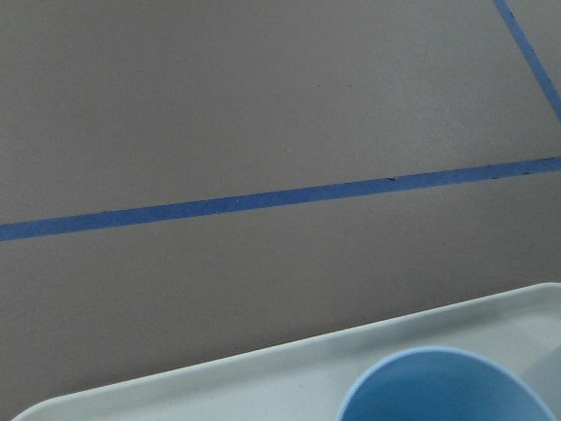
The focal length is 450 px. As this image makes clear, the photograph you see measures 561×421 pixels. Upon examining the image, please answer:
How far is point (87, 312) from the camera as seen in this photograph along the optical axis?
226mm

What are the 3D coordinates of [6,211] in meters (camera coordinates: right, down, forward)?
(-0.149, 0.001, 0.250)

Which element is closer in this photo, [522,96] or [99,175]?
[99,175]

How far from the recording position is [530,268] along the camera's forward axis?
0.25 metres

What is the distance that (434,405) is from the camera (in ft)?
0.64

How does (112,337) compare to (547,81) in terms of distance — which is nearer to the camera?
(112,337)

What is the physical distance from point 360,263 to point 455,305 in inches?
2.09

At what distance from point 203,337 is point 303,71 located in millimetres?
188

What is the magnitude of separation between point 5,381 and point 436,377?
0.636 feet

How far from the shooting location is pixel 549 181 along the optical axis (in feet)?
0.91

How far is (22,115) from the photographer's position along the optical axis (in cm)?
28.0

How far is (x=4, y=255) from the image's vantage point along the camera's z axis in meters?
0.24

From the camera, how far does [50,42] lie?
1.016 ft

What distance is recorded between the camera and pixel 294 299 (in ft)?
0.77

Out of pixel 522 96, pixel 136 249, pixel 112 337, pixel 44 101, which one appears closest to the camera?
pixel 112 337

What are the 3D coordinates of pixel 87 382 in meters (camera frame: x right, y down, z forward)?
(-0.090, 0.080, 0.211)

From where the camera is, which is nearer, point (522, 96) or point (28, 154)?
point (28, 154)

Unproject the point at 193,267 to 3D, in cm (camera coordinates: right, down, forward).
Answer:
(-4.6, 3.0, 24.0)

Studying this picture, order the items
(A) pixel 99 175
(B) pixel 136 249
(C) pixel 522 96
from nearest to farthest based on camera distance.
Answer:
(B) pixel 136 249 < (A) pixel 99 175 < (C) pixel 522 96

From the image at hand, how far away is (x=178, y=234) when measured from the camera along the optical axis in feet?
0.82

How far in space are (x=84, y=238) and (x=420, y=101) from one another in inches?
8.88

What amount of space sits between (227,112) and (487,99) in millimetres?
177

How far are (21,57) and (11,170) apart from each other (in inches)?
3.48
